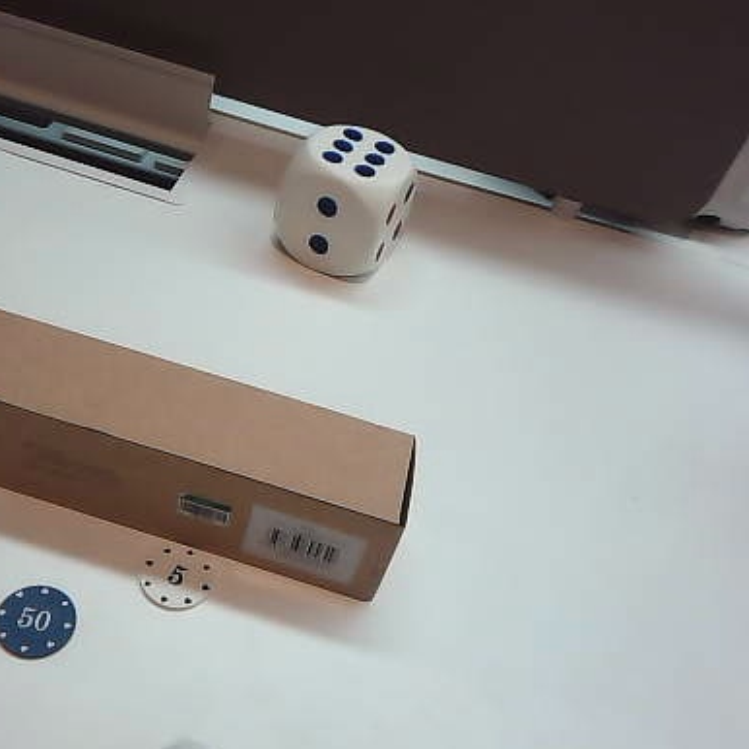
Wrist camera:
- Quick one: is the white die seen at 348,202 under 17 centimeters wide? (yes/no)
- Yes
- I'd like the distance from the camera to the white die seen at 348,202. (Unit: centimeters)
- 61.8 centimeters
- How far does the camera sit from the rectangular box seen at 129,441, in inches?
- 17.1 inches
